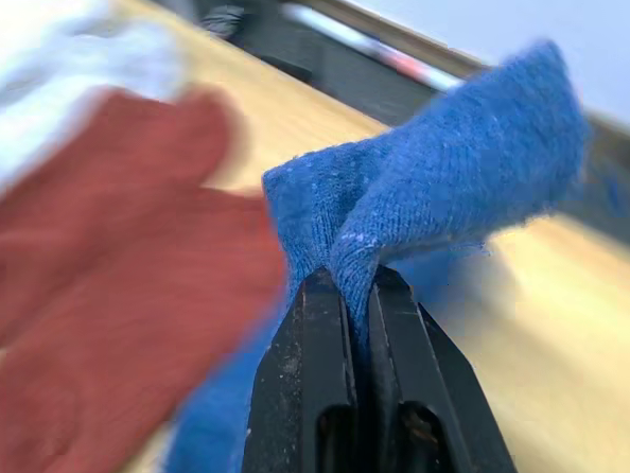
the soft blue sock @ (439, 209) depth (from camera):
8.3 centimeters
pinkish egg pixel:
not found
